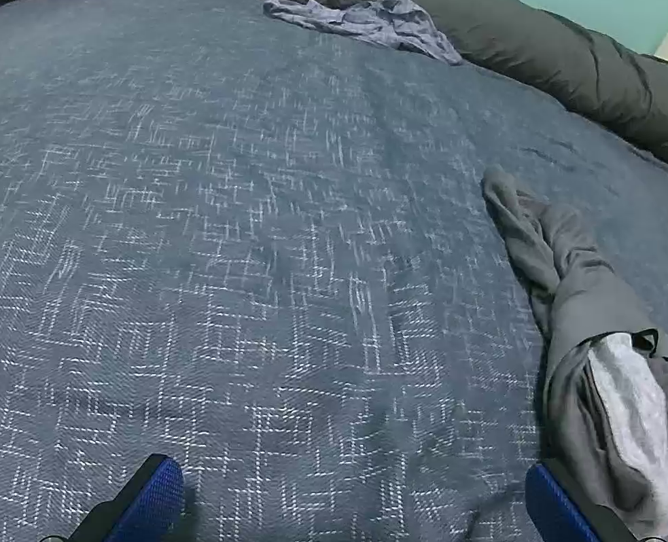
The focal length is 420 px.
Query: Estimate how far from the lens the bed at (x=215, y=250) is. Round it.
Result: 8 in
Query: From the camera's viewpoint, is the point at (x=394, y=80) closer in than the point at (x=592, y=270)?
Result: nope
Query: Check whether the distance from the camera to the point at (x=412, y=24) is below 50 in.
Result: yep
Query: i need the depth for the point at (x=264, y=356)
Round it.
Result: 6 in
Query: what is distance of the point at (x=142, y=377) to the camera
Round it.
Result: 6 in
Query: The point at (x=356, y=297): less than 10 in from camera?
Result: yep
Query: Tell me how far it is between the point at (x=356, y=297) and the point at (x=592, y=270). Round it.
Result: 6 in
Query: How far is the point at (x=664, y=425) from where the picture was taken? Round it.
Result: 6 in
